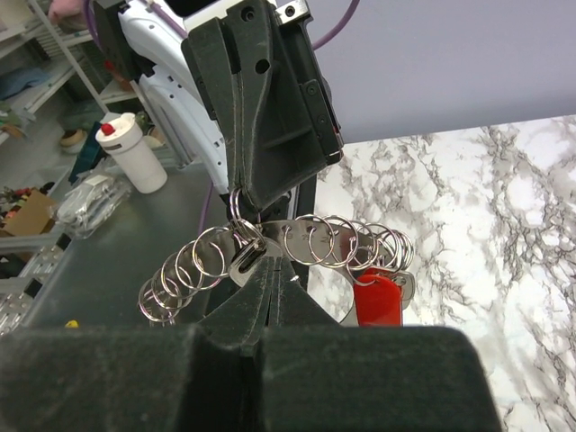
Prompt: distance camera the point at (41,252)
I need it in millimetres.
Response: 758 mm.

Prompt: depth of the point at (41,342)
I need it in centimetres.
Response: 3.3 cm.

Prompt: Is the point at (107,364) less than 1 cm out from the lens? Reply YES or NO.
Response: NO.

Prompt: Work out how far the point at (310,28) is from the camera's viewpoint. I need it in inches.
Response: 25.1 in.

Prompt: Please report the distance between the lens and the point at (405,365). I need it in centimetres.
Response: 3.0 cm.

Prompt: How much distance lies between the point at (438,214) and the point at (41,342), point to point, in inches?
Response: 24.4 in.

